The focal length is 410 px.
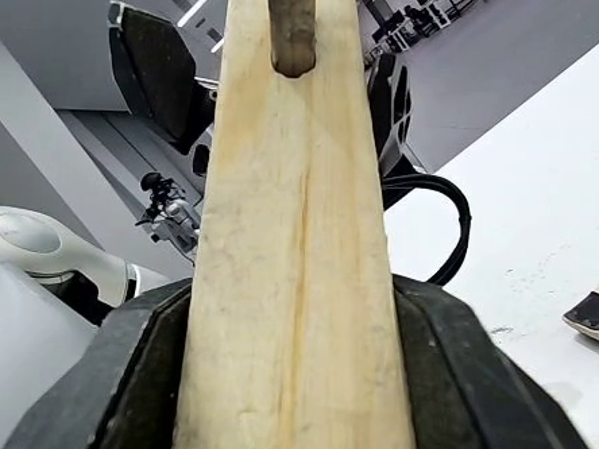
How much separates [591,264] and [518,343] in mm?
85

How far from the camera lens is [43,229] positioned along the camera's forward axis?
12.33 inches

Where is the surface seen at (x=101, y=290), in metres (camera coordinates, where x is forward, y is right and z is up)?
(0.331, -0.162, -0.054)

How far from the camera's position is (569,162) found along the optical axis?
0.45 meters

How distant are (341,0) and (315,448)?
113 millimetres

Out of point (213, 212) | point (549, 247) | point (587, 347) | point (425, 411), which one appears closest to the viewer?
point (425, 411)

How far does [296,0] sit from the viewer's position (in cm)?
9.0

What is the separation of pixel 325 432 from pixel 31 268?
301mm

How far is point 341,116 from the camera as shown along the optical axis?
9.9cm

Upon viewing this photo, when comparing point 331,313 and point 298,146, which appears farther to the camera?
point 298,146

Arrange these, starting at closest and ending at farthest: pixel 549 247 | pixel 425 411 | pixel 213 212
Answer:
pixel 425 411 < pixel 213 212 < pixel 549 247

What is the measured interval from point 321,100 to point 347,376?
65mm

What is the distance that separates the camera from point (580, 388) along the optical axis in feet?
0.79

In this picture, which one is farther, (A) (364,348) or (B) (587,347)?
(B) (587,347)

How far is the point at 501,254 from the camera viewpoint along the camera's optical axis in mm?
406

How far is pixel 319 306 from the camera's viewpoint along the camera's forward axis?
0.07m

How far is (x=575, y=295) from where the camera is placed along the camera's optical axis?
0.990ft

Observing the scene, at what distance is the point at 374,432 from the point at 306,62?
8.3cm

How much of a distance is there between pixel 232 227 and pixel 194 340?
2.4cm

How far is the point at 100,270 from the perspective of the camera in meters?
0.34

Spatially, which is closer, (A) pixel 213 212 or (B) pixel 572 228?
(A) pixel 213 212

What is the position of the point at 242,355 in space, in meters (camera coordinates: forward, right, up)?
(0.069, -0.010, -0.023)

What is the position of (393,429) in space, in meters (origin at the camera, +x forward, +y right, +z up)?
(0.063, 0.015, -0.033)
